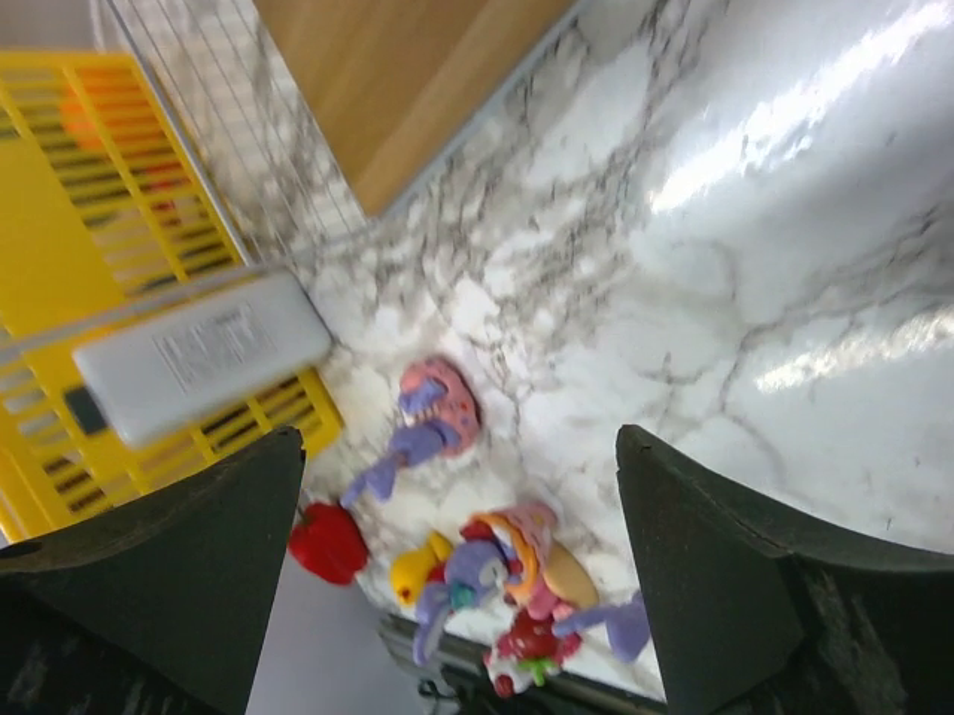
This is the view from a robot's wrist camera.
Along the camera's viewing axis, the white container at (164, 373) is 16 inches out.
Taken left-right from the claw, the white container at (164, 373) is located 8 inches left.
